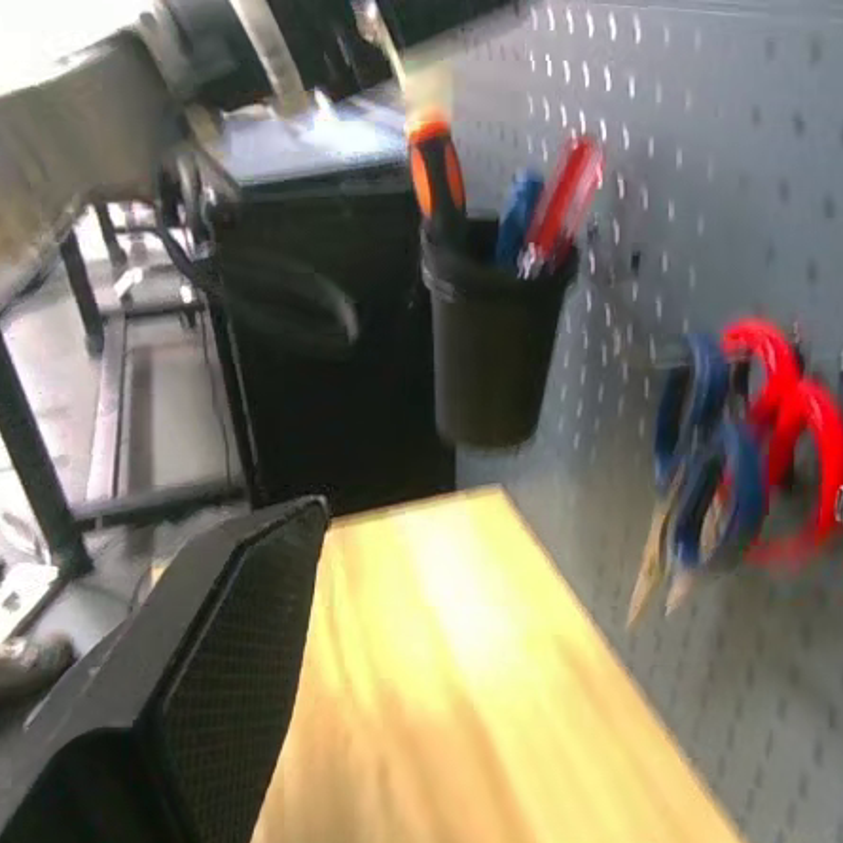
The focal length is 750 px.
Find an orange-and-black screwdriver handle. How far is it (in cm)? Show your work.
Position in the image: (436, 169)
Edge pixels: (414, 187), (461, 175)
Apparent span = sqrt((461 - 414)^2 + (187 - 175)^2) = 49 px
Physical span ≈ 2.4 cm
Distance = focal length * physical span / apparent span = 750 * 2.4 / 49 = 36.7 cm
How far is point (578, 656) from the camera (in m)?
0.495
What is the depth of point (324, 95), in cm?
27.1
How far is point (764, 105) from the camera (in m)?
0.273
